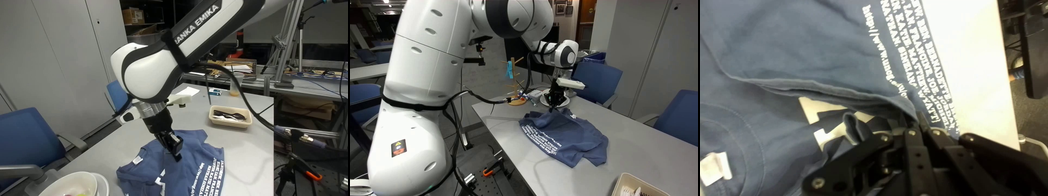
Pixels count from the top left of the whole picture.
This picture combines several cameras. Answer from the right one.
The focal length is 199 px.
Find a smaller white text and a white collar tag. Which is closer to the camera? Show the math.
Smaller white text: pixel (895, 41), depth ≈ 29.7 cm
White collar tag: pixel (712, 169), depth ≈ 23.8 cm
Compare the depths: 23.8 < 29.7
Answer: white collar tag
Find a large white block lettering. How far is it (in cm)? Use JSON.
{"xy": [826, 136], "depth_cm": 28.4}
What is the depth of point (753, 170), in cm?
25.7
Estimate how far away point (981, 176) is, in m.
0.082
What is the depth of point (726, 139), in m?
0.243
